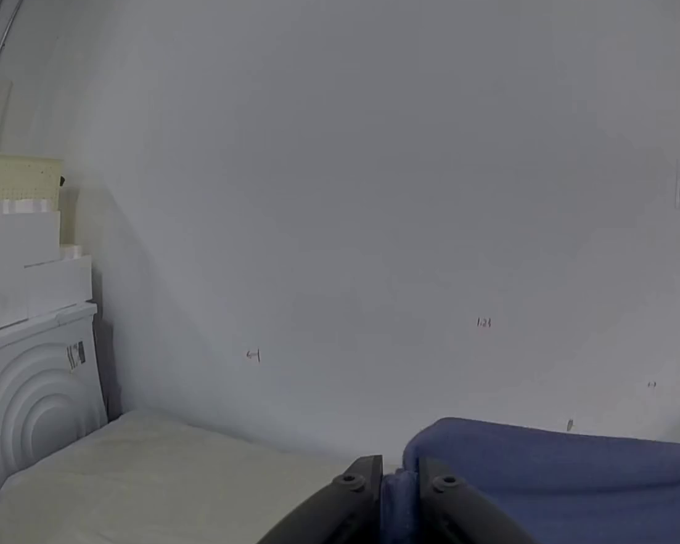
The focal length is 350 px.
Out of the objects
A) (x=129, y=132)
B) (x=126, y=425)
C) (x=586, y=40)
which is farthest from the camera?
(x=129, y=132)

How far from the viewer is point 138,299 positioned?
1123 mm

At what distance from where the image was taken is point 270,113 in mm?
952

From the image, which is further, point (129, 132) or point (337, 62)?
point (129, 132)

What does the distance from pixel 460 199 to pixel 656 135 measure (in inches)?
26.28

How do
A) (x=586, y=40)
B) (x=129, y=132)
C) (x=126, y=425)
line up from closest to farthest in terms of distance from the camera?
(x=586, y=40) → (x=126, y=425) → (x=129, y=132)

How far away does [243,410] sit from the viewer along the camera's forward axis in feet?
3.451

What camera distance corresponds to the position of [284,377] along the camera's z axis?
1007 millimetres

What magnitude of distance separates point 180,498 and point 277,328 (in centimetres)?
53.5

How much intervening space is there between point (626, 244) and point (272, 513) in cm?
117.1

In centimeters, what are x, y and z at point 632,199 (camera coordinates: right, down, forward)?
(80.5, -23.1, 73.4)

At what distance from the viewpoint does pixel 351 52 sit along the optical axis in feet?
2.895

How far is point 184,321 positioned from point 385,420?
2.325ft

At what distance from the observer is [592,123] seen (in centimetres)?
74.4

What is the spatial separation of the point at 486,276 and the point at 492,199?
20.4 cm

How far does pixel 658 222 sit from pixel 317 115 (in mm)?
1031

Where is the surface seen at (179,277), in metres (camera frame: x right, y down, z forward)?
(-0.522, 0.009, 1.069)

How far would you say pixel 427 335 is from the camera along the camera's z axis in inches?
35.49

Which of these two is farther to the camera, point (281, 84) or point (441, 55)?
point (281, 84)

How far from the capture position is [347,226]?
0.928 meters

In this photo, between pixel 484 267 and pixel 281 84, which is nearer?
pixel 484 267

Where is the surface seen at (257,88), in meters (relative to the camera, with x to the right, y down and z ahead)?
(-0.262, -0.549, 0.955)

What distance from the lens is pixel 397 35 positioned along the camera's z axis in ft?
2.780
